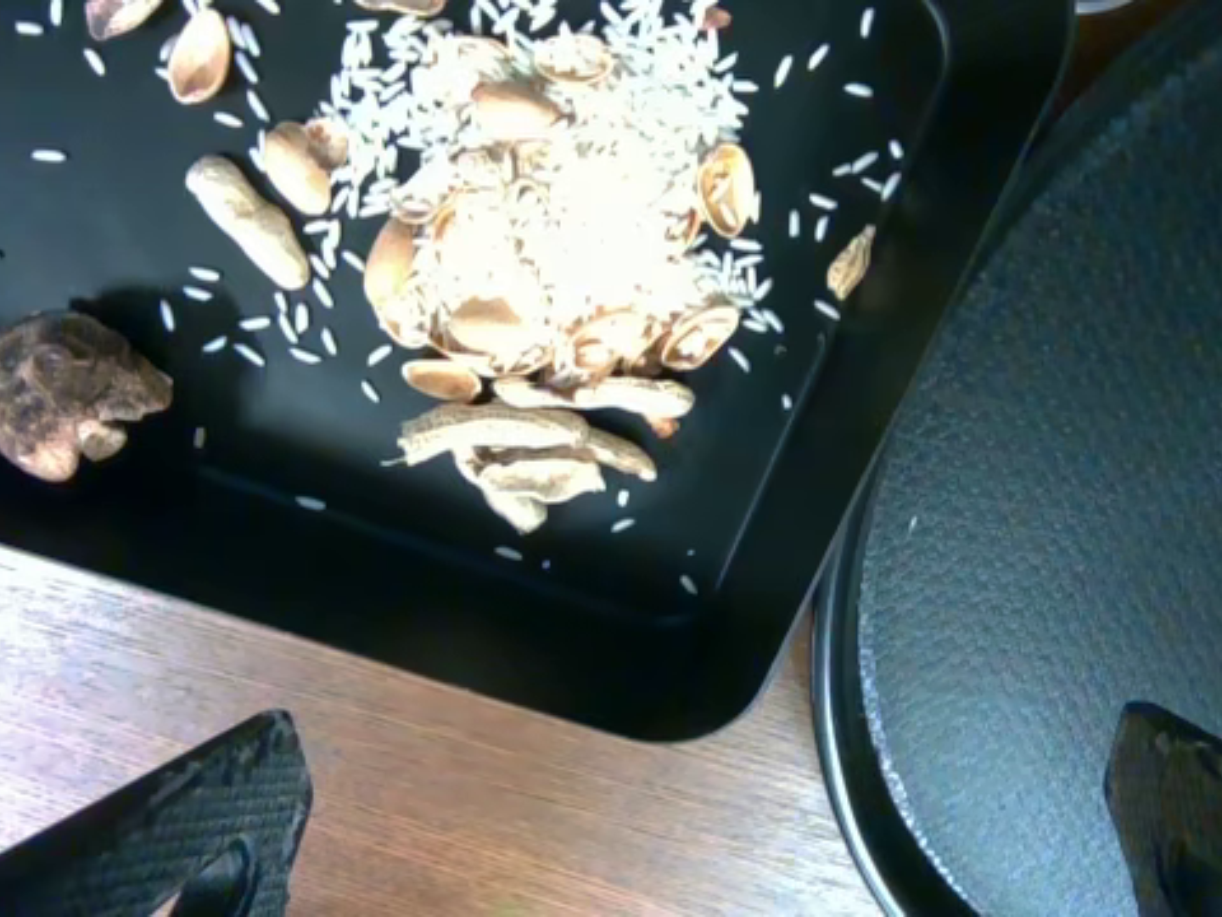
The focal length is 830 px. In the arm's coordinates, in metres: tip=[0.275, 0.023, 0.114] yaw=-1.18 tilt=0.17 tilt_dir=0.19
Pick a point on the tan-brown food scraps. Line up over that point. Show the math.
Tan-brown food scraps: at (535, 255)
Where the gripper would land: (694, 455)
Gap right in the image ≈ -0.036 m
Gap up in the image ≈ 0.049 m
Image right, in the arm's axes = (cos(yaw), sin(yaw)) = (cos(-1.18), sin(-1.18)) = (0.381, -0.925)
Image up, in the arm's axes = (-sin(yaw), cos(yaw)) = (0.925, 0.381)
Move = gap right · image right + gap up · image up = -0.036 · (0.381, -0.925) + 0.049 · (0.925, 0.381) = (0.032, 0.052) m
Goal = tip + move = (0.275, 0.023) + (0.032, 0.052) = (0.307, 0.075) m
Length of the move = √(0.032² + 0.052²) = 0.061 m
Lined up before moving (within 0.02 m)? 0.061 ≥ 0.02, so no
